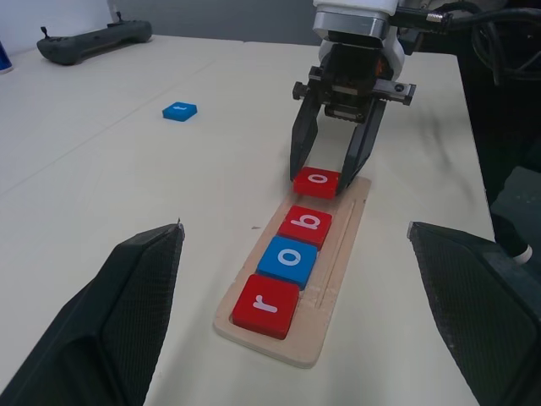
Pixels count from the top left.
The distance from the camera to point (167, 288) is 0.089 meters.
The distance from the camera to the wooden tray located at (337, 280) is 0.196 meters.
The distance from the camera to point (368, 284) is 0.198 meters.
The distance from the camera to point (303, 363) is 0.159 meters.
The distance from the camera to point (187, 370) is 0.160 meters.
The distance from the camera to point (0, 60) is 0.546 meters.
